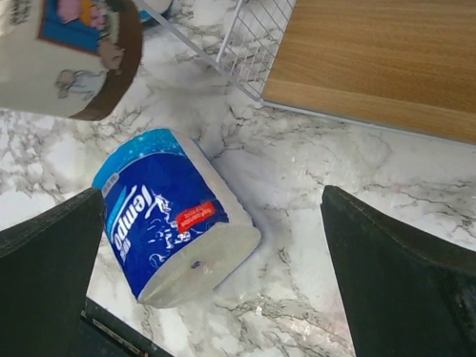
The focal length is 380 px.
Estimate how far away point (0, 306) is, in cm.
8.1
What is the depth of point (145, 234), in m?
0.27
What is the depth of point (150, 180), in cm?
28.2
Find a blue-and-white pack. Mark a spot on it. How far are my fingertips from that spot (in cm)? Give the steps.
Where the fingertips would meet: pixel (211, 195), depth ≈ 14.9 cm
Blue-and-white pack: pixel (161, 205), depth ≈ 26.8 cm
Forward = object depth − fingertip depth = 26.8 − 14.9 = 11.9 cm
Right of the fingertips ≈ -4.0 cm
Down from the fingertips ≈ 2.3 cm
Total distance = √(forward² + right² + down²) = √(11.9² + (-4.0)² + 2.3²) = 12.8 cm
